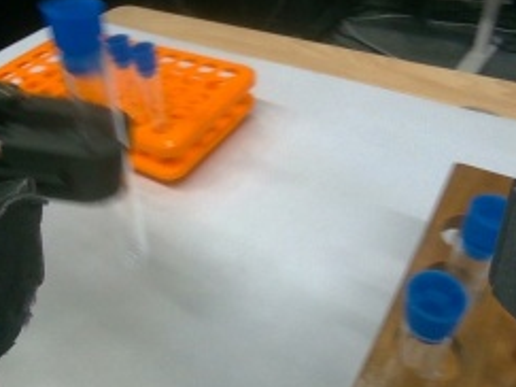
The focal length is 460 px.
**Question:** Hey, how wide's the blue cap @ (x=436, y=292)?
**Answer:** 0.016 meters

